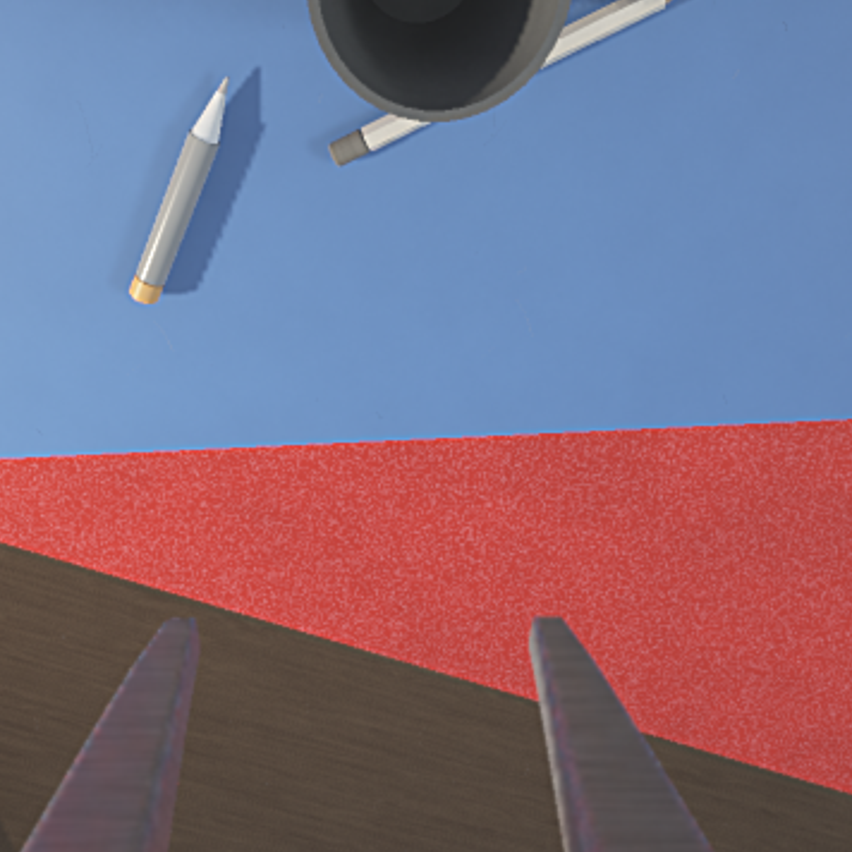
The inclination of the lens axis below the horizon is 59°.
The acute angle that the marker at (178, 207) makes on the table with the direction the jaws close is 64°.
